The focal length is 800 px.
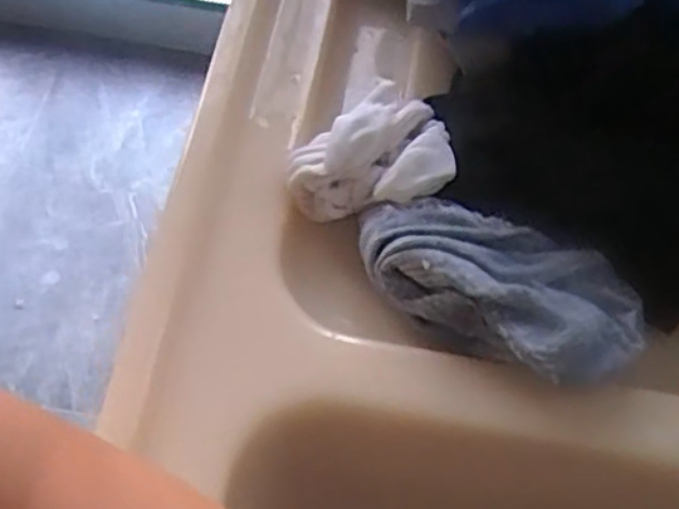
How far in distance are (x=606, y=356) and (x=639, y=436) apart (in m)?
0.048

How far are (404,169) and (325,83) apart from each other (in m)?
0.087

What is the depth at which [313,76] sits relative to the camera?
406 millimetres

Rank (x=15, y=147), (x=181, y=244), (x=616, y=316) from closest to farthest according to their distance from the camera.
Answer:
(x=616, y=316)
(x=181, y=244)
(x=15, y=147)

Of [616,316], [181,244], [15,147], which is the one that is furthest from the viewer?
[15,147]

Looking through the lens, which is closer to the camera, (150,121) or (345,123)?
(345,123)

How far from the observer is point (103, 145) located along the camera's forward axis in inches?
57.56

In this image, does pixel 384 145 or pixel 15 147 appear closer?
pixel 384 145

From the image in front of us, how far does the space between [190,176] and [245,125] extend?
3.7 centimetres

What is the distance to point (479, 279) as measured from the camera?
0.324 metres

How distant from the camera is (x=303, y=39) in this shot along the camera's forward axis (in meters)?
0.414

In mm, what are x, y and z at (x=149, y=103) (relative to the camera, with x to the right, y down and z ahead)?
(-367, -290, 1540)

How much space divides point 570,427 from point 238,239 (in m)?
0.168

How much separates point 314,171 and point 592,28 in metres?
0.131

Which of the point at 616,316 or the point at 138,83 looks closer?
the point at 616,316

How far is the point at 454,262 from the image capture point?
0.327 metres

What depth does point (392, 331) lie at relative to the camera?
352 mm

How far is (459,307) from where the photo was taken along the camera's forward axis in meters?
0.335

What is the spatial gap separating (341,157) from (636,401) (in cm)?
16.2

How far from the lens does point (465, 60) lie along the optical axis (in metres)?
0.390

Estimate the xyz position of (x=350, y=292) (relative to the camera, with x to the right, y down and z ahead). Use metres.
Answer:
(0.005, 0.017, 0.355)

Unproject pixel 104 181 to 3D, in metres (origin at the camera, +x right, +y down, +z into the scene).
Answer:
(-0.421, -0.131, 1.432)

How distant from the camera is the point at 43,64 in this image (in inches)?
60.27
